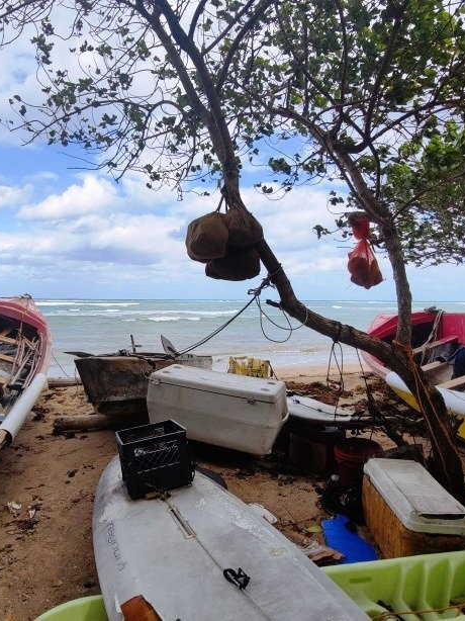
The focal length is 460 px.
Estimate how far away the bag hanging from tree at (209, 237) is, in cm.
312.1
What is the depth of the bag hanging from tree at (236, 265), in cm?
334.4
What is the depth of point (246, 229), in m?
3.24
